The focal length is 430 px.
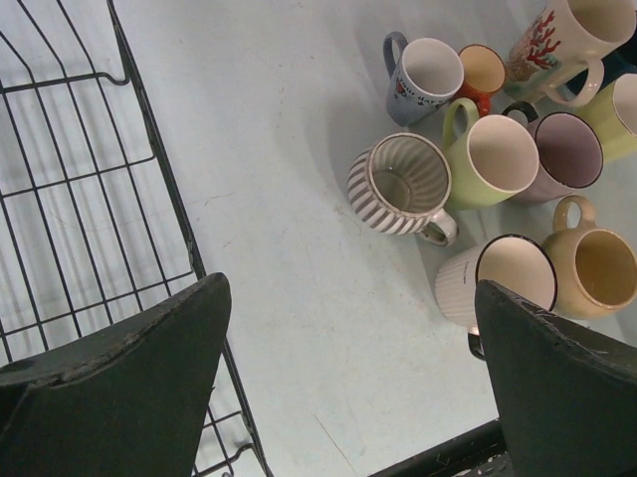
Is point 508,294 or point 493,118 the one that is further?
point 493,118

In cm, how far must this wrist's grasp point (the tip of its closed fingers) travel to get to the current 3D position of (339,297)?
30.2

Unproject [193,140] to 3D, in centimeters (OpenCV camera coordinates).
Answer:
(-12.9, -10.2, 45.8)

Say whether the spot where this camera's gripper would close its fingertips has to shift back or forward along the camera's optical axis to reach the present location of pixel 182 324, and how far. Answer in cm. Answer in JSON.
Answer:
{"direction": "back", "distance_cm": 3.6}

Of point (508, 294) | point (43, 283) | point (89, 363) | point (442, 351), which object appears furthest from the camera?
point (442, 351)

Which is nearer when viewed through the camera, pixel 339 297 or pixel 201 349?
pixel 201 349

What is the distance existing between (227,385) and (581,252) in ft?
1.306

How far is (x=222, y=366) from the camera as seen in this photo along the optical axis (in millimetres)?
413

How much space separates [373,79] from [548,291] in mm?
315

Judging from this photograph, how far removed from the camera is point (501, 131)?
0.424 meters

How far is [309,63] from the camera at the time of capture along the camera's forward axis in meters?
0.505

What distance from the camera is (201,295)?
0.418 feet

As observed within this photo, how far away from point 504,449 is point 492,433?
0.019 metres

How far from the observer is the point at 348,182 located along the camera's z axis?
0.443 metres

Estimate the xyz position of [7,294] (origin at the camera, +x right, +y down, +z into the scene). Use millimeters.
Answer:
(-272, 49, 396)

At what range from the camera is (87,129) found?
0.442 metres

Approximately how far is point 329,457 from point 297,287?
168 millimetres

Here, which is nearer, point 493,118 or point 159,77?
point 493,118

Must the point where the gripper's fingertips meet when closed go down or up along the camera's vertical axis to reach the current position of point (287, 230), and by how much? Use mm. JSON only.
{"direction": "up", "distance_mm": 27}

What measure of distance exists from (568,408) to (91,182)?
45.0 cm

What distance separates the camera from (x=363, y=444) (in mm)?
419

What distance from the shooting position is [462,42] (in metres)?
0.555

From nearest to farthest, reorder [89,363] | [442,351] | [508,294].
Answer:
[89,363] < [508,294] < [442,351]

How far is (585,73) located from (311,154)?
36.3cm

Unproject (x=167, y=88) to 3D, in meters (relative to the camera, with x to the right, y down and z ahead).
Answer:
(-0.159, -0.159, 0.466)

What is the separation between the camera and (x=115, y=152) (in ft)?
1.449

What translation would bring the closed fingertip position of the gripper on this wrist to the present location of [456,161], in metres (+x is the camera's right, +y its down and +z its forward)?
(0.127, -0.095, 0.268)
